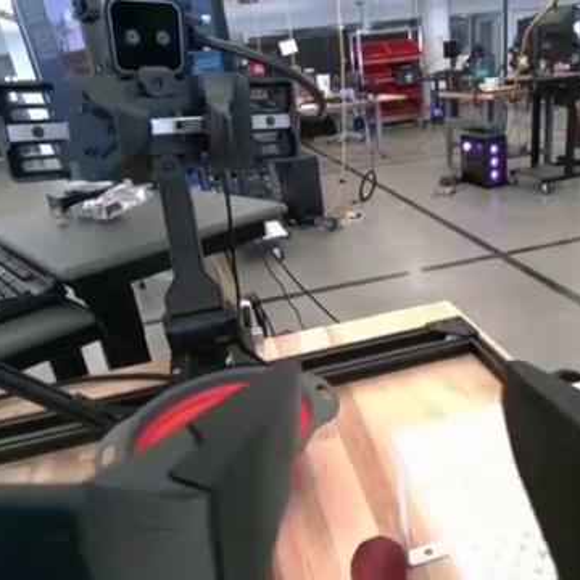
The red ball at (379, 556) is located 0.368m from the end effector's fingertips.
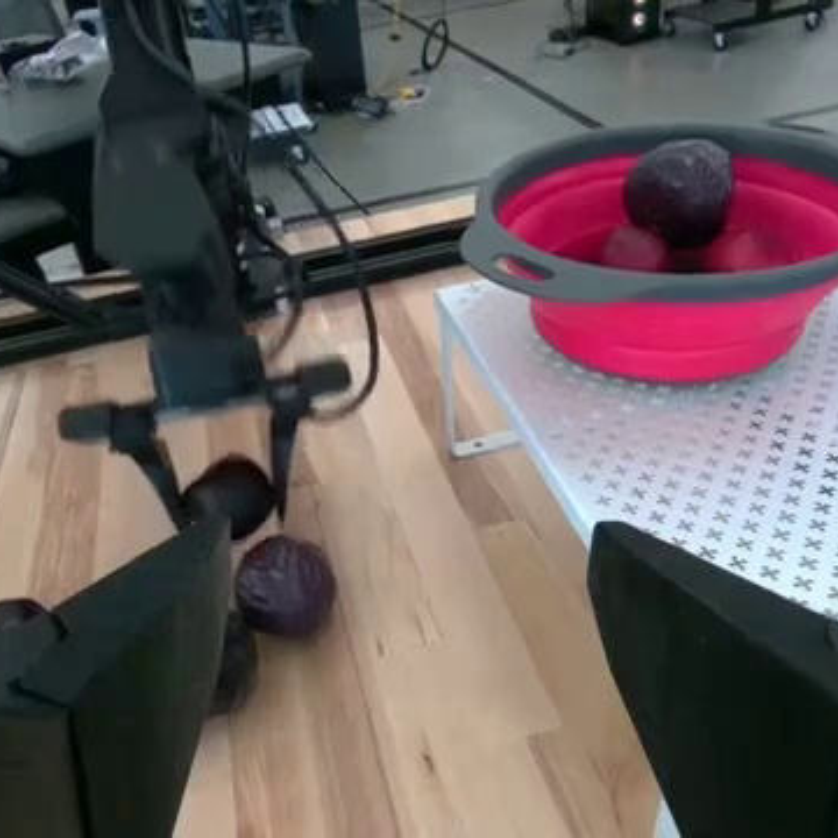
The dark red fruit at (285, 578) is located 0.344m from the end effector's fingertips.
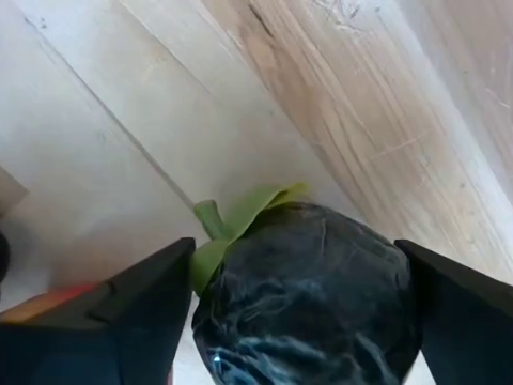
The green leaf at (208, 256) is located 0.030m from the end effector's fingertips.
